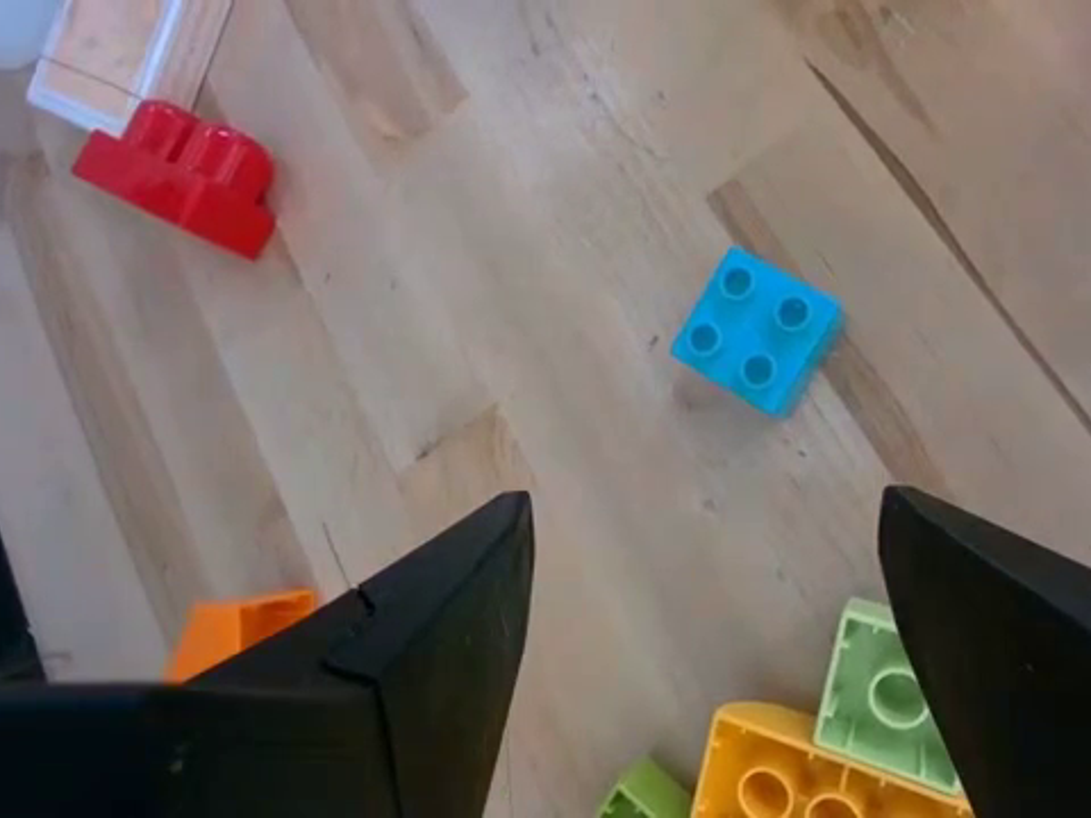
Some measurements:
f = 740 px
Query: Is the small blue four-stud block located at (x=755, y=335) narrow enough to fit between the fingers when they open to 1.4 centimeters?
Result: no
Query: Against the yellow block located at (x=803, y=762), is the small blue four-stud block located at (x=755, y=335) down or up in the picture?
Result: up
